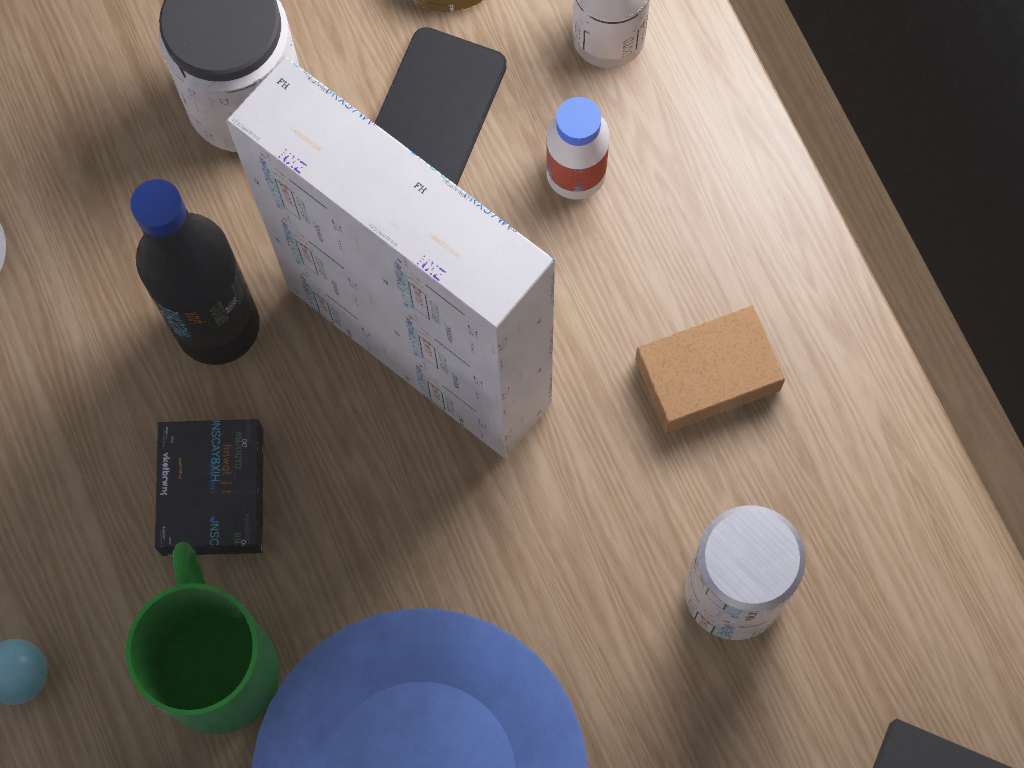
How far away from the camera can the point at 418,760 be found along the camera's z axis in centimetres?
130.0

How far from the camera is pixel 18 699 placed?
1.289 meters

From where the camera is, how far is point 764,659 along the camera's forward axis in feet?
4.328

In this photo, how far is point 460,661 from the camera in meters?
1.311

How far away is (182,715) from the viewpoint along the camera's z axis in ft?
3.978

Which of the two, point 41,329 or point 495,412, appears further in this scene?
point 41,329

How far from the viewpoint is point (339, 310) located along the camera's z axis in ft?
4.375

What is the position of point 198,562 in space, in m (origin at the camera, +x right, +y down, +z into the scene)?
(-0.206, 0.117, 1.302)

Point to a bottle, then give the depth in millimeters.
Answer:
(577, 149), 1339 millimeters

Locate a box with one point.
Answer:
(709, 369)

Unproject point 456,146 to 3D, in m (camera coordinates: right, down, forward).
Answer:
(-0.040, -0.169, 1.416)

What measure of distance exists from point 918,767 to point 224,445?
501mm

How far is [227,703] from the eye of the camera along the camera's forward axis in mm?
1212

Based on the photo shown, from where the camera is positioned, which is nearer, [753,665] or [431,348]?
[431,348]

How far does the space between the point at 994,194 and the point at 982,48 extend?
16.2 cm

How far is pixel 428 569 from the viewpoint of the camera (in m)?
1.339

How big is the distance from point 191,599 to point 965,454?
1.738 feet

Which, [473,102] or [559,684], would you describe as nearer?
[559,684]

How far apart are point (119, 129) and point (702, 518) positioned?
0.503 metres
